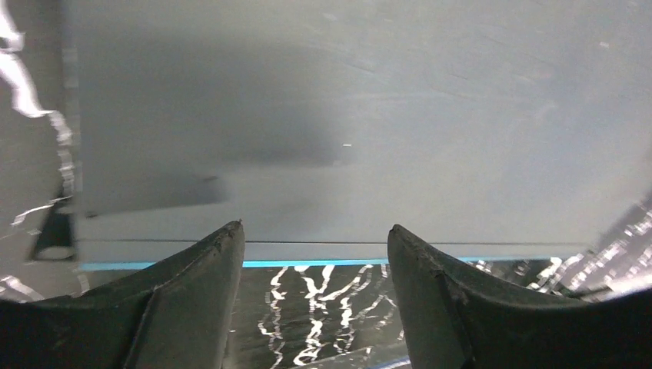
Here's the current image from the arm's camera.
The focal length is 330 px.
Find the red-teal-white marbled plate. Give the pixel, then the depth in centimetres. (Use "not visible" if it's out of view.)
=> not visible
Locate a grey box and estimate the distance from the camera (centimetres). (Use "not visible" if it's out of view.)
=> (346,115), 15cm
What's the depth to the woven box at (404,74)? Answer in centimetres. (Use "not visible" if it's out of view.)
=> not visible
